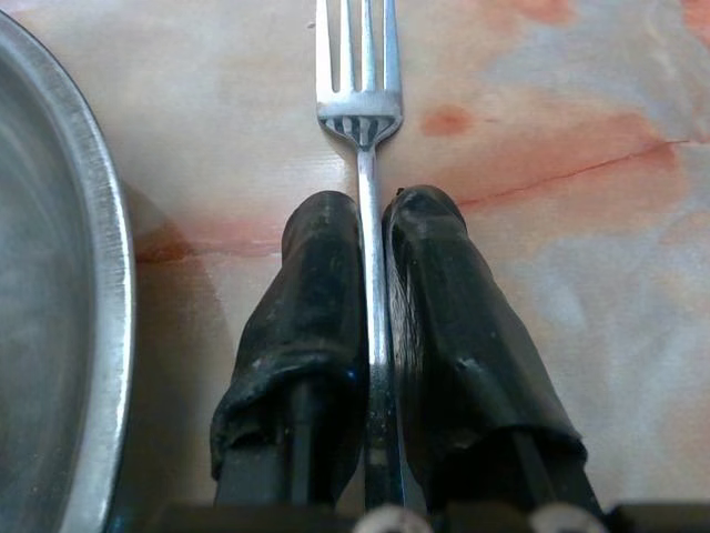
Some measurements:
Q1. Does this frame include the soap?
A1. Nope

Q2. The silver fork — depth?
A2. 12.2 cm

